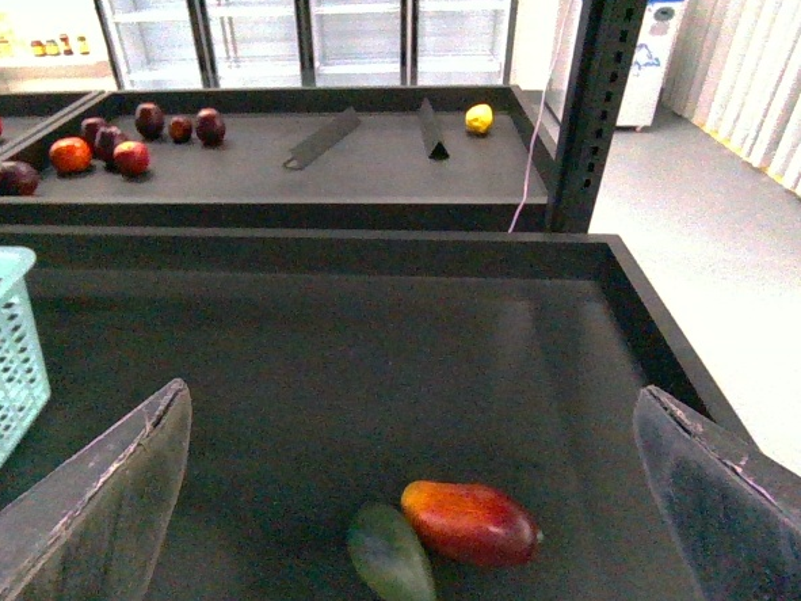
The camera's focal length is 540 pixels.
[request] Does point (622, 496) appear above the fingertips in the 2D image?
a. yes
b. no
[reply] b. no
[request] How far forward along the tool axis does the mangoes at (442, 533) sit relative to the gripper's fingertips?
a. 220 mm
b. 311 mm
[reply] a. 220 mm
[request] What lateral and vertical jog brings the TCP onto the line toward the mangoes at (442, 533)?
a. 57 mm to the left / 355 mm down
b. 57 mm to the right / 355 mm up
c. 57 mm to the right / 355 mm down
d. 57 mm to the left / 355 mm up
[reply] c. 57 mm to the right / 355 mm down
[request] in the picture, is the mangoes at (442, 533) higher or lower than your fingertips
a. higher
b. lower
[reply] b. lower
